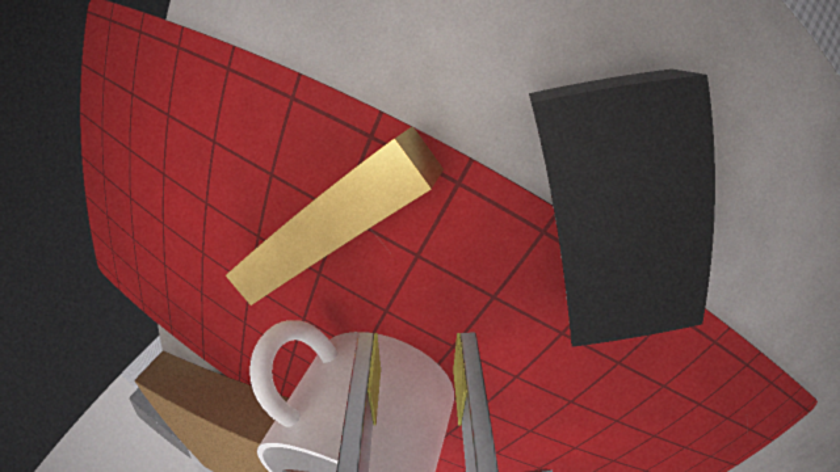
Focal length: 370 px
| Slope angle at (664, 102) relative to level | 0° |
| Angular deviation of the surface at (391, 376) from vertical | 0° |
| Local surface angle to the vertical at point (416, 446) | 0° |
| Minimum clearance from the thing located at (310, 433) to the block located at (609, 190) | 80 millimeters |
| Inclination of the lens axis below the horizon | 58° |
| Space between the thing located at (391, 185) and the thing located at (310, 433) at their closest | 16 millimeters |
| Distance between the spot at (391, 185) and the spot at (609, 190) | 72 millimeters |
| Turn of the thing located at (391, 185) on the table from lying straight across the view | 37° |
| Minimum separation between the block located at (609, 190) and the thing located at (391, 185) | 39 millimeters |
